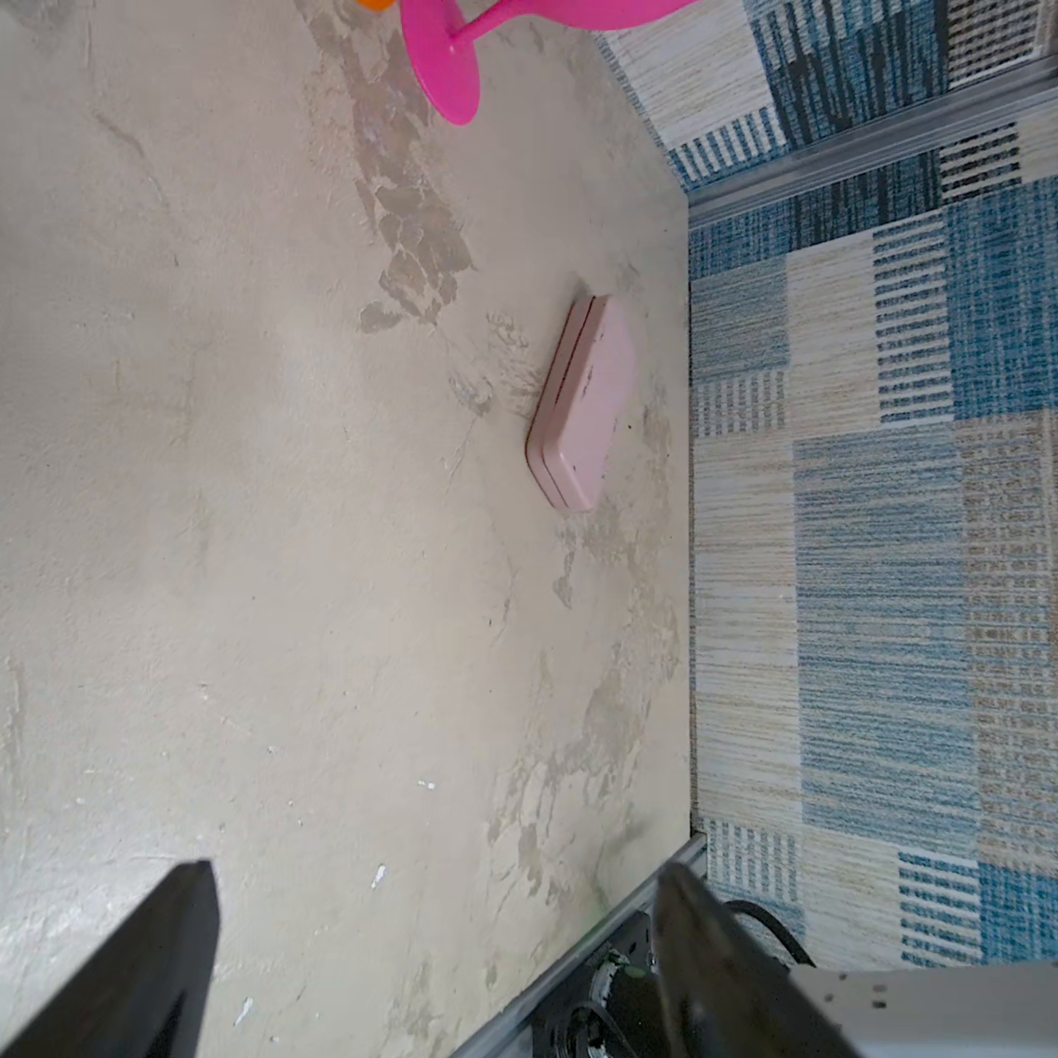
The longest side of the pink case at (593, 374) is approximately 16.2 centimetres.
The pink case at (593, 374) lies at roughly 45.1 centimetres from the camera.
